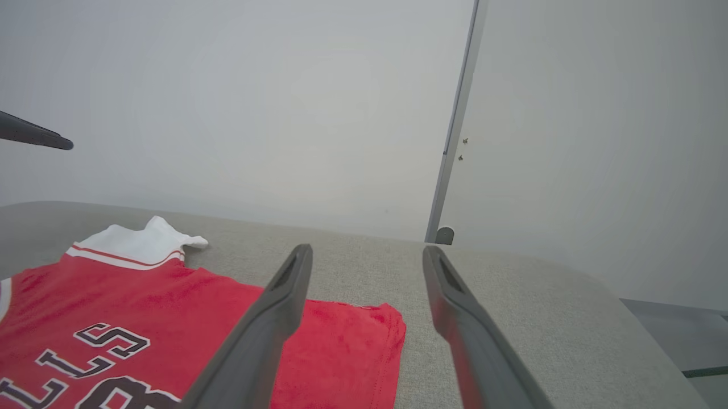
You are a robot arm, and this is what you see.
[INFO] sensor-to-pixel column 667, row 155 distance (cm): 60
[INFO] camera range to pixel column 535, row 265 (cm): 43
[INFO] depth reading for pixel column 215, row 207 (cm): 69
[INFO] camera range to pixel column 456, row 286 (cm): 9
